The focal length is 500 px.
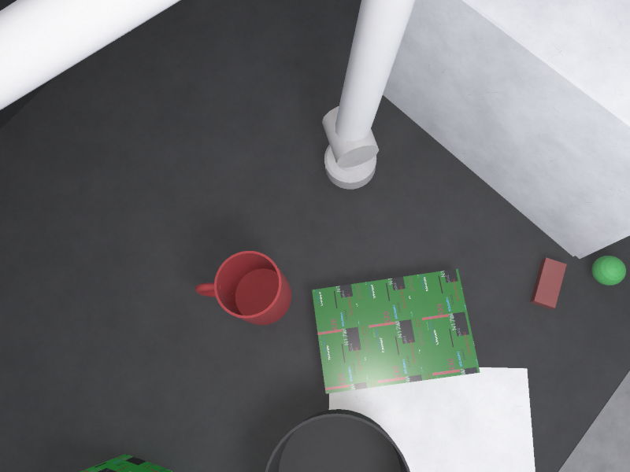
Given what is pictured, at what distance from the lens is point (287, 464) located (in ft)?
2.133

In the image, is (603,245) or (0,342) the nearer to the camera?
(603,245)

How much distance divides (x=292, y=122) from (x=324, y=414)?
0.438 meters

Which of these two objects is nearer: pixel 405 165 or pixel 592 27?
pixel 592 27

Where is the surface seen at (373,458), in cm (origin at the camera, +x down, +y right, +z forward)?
(28.8, 7.6, 64.5)

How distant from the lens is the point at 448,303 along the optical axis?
2.178 feet

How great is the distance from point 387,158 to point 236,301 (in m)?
0.308

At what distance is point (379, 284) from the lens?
26.64 inches

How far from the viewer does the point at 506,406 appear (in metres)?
0.653

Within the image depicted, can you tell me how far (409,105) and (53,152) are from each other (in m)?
0.564

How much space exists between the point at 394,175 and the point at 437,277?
17.0cm

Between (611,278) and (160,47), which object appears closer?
(611,278)

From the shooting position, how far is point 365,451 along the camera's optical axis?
648mm

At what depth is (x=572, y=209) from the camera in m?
0.612

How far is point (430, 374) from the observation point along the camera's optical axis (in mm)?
643

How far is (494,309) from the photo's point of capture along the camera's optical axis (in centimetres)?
68.5

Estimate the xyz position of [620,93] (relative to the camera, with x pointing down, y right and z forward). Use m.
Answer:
(-0.131, 0.279, 0.456)
